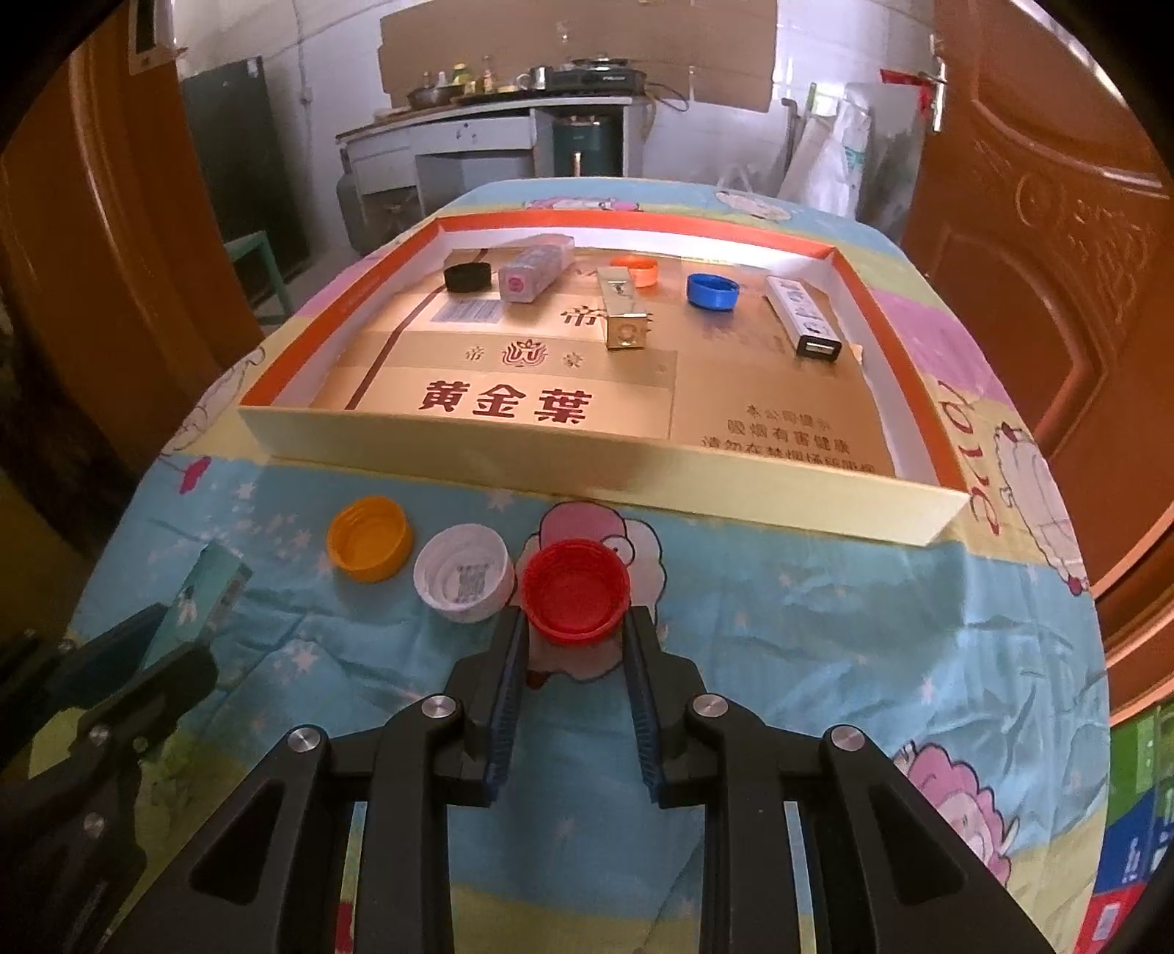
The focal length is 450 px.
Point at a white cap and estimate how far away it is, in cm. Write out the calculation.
Location: (463, 573)
Endpoints: (419, 597), (509, 552)
Apparent span = sqrt((509 - 419)^2 + (597 - 552)^2) = 101 px
Real span: about 3.1 cm
Distance = focal length * real span / apparent span = 450 * 3.1 / 101 = 13.8 cm
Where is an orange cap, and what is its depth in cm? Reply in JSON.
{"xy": [367, 540], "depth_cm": 14.6}
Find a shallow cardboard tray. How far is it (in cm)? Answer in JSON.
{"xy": [588, 459], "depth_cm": 14.3}
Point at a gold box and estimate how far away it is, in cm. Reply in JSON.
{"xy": [624, 316], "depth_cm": 19.1}
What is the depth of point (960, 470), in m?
0.120
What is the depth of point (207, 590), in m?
0.104
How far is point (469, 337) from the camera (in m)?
0.216
